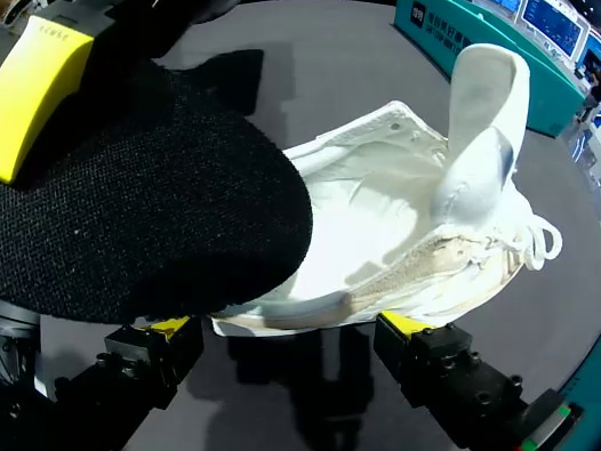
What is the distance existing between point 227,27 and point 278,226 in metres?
0.579

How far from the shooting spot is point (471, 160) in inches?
2.06

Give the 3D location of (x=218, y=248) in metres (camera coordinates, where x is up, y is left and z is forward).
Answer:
(-0.006, 0.021, 0.061)

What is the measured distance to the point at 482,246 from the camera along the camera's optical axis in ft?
0.267

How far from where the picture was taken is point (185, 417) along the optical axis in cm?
13.0

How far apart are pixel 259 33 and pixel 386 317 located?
0.516 m

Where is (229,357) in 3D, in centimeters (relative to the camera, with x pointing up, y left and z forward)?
(-9.8, 5.2, 15.5)

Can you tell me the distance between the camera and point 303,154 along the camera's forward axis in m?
0.116

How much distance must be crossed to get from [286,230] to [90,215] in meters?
0.060

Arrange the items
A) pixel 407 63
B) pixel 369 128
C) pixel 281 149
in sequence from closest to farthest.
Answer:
pixel 369 128 → pixel 281 149 → pixel 407 63

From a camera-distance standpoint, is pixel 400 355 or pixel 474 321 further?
pixel 474 321

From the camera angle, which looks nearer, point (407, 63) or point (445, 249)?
point (445, 249)

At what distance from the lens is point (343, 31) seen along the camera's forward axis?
0.370 meters

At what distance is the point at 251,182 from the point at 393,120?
67 millimetres

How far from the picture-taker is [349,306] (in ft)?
0.299

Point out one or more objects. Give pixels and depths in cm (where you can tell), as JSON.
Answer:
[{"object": "insole", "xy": [113, 207], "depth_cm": 4.1}, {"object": "shoe", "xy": [409, 219]}]

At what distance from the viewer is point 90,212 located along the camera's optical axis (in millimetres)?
37

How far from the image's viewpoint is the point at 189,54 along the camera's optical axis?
347mm
